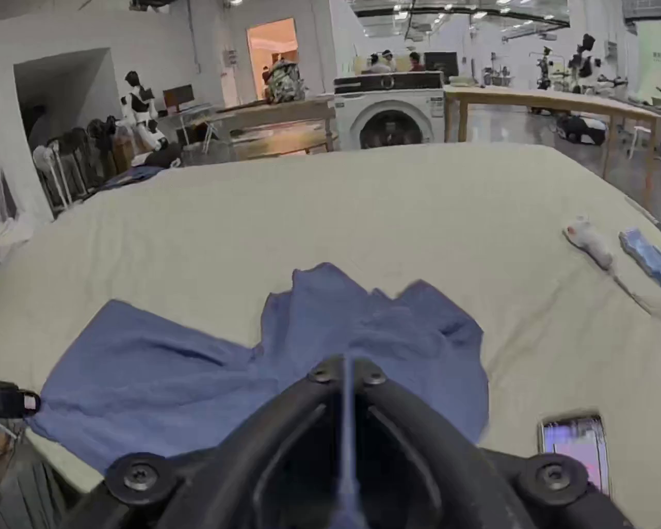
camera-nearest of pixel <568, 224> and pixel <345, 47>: Pixel <568, 224>.
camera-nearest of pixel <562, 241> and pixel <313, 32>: Pixel <562, 241>.
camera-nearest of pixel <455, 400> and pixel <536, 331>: Pixel <455, 400>.
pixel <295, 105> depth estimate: 1525 millimetres.
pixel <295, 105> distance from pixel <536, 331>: 1651 millimetres.
